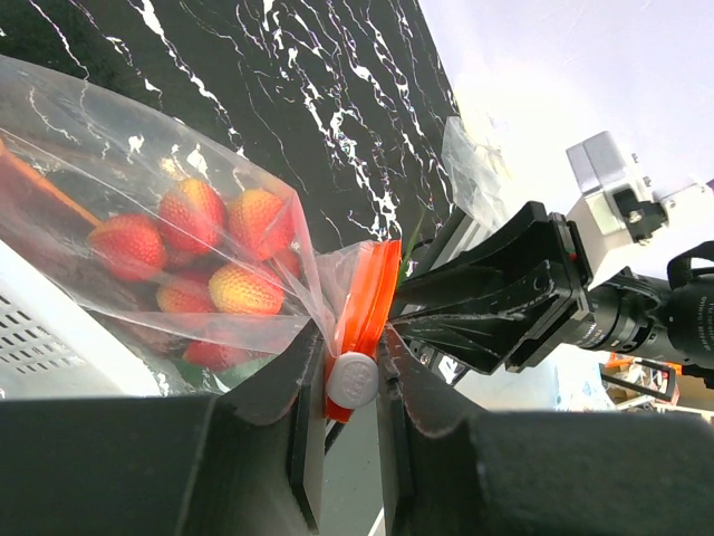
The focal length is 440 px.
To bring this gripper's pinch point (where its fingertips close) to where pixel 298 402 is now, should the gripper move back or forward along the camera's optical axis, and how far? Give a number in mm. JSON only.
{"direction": "back", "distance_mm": 71}

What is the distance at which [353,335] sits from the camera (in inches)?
4.89

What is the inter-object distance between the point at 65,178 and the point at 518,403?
75.2cm

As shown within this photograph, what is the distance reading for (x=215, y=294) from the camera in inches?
9.21

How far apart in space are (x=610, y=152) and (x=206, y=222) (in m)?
0.206

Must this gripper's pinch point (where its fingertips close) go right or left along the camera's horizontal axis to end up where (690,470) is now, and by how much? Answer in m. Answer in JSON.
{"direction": "right", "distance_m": 0.026}

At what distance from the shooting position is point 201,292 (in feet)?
0.778

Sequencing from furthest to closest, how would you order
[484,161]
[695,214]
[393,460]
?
[484,161] → [695,214] → [393,460]

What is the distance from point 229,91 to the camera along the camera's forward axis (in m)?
0.371

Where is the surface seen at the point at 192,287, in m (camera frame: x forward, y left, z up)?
(0.238, 0.091, -0.008)

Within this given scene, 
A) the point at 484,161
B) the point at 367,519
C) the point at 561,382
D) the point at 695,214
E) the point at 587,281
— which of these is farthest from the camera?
the point at 561,382

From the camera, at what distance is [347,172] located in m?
0.475

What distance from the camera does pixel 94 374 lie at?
213 millimetres

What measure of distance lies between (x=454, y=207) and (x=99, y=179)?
0.474 m

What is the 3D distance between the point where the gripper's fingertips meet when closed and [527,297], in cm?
13.8

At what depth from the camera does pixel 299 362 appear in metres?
0.099

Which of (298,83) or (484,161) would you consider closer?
(298,83)

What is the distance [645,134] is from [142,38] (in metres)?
0.630

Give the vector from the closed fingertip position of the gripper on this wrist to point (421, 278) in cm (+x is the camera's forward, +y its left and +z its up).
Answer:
(15.8, -4.6, 1.5)

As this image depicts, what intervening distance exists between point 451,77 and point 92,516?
0.703m

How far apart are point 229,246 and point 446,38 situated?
1.812 ft

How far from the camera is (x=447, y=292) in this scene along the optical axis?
11.89 inches

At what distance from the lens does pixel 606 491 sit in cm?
3.1

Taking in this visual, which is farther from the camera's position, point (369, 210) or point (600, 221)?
point (369, 210)

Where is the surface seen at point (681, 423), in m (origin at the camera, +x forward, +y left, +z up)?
(0.034, -0.025, -0.012)

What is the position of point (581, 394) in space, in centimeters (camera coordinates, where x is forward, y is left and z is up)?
(100.5, -52.0, -28.5)
